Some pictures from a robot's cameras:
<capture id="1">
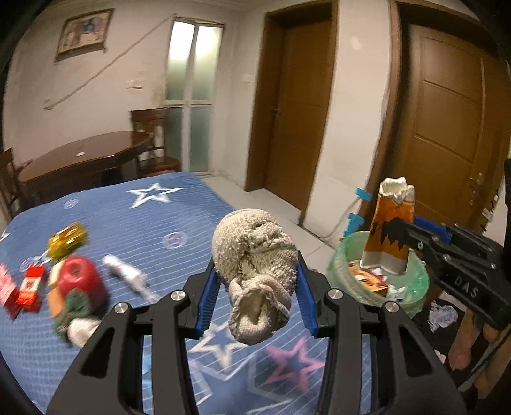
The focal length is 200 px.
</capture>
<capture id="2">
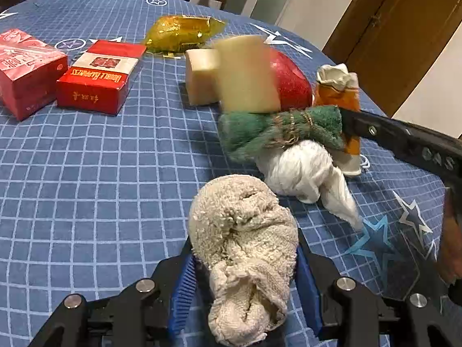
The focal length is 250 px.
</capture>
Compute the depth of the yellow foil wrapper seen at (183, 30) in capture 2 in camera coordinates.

229 mm.

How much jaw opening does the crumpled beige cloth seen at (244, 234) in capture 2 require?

I'd put it at 36 mm.

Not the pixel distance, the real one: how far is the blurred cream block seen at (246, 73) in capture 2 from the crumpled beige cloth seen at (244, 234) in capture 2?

I get 88 mm.

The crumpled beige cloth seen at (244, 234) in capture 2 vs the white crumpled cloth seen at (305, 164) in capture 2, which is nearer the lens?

The crumpled beige cloth is nearer the lens.

